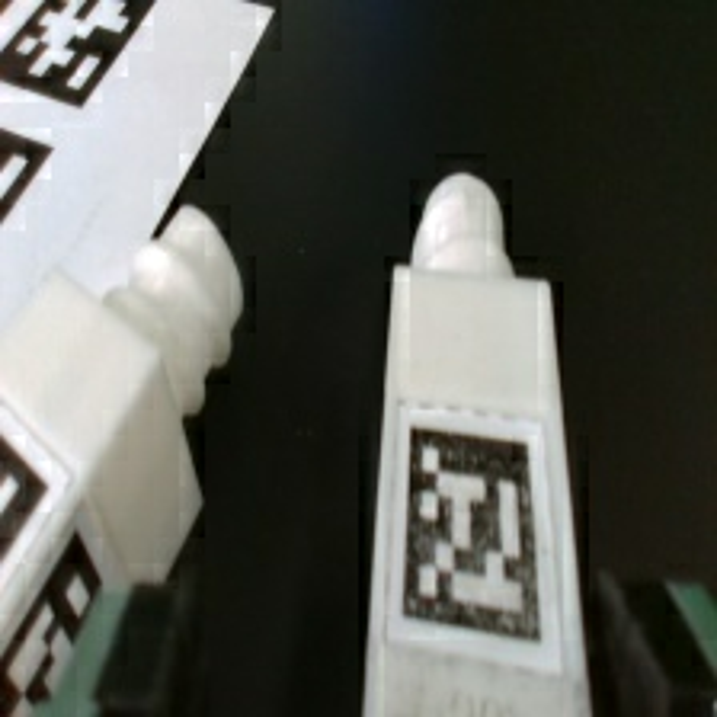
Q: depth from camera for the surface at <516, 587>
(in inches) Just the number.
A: 3.0
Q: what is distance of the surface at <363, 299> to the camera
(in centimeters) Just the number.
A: 14.1
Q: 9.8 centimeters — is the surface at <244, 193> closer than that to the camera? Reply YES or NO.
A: NO
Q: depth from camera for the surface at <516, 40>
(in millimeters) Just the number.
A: 191
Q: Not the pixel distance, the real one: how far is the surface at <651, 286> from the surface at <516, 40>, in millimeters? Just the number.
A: 79
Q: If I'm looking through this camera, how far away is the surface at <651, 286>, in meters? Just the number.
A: 0.140
